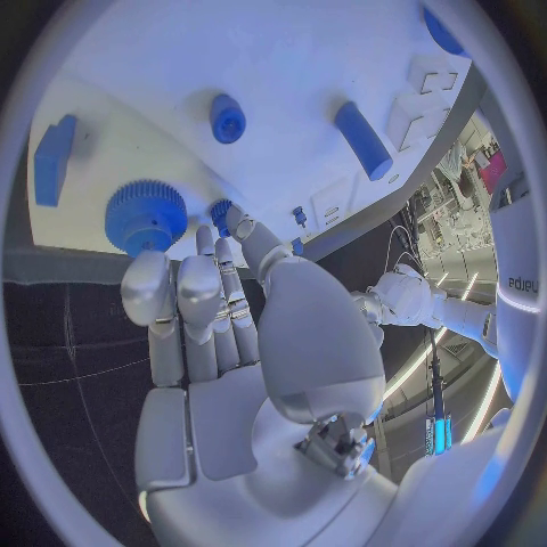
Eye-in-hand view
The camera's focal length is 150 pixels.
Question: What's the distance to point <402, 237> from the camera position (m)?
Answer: 0.573m

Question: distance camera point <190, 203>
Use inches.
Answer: 4.1in

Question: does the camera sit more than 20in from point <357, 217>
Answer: no

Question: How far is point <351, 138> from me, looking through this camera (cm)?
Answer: 6.6cm

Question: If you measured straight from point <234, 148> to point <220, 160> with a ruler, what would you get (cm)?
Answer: 0.9cm

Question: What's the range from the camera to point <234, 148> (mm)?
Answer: 66mm

